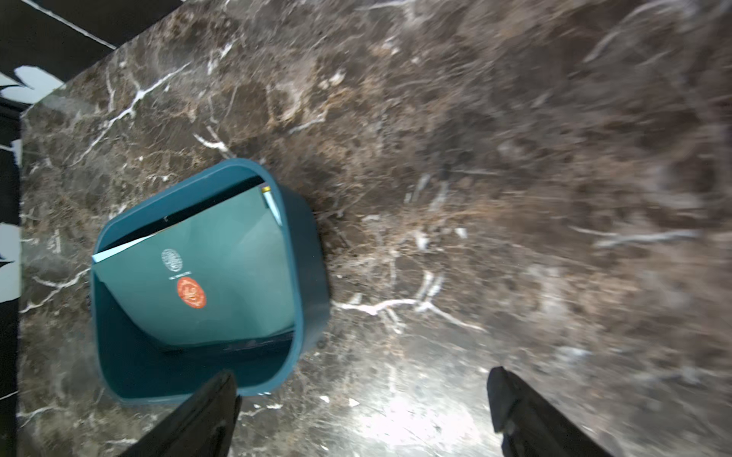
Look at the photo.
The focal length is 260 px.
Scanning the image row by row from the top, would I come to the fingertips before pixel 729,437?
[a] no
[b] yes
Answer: [b] yes
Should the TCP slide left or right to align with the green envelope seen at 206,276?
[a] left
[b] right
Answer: [a] left
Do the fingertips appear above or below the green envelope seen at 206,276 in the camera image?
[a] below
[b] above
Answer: [a] below
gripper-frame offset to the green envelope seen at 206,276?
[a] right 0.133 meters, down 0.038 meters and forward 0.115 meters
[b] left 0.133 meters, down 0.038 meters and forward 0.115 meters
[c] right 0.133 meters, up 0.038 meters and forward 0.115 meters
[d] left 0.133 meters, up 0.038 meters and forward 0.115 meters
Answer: [b] left 0.133 meters, down 0.038 meters and forward 0.115 meters
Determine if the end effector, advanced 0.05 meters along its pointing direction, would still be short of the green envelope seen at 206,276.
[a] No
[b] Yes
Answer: [b] Yes
